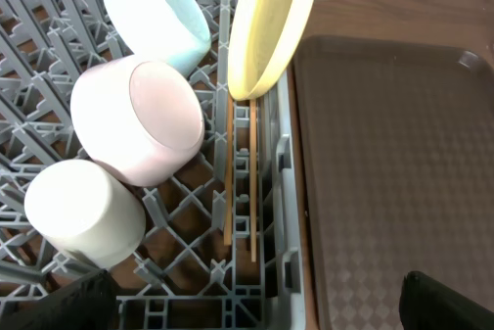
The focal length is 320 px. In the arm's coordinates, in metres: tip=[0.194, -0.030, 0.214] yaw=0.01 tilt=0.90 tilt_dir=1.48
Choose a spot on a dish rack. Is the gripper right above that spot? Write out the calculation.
Dish rack: at (206, 302)
Spot straight below the gripper: (220, 313)
Error right in the image ≈ -0.013 m
Error up in the image ≈ 0.010 m
Image right, in the arm's axes = (cos(yaw), sin(yaw)) = (cos(0.01), sin(0.01)) = (1.000, 0.010)
Image up, in the arm's axes = (-sin(yaw), cos(yaw)) = (-0.010, 1.000)
Move = error right · image right + error up · image up = -0.013 · (1.000, 0.010) + 0.010 · (-0.010, 1.000) = (-0.013, 0.010) m
Goal = tip + move = (0.194, -0.030) + (-0.013, 0.010) = (0.181, -0.020) m
Distance to move = √((-0.013)² + 0.010²) = 0.016 m
Lined up (within 0.02 m)? 0.016 < 0.02, so yes
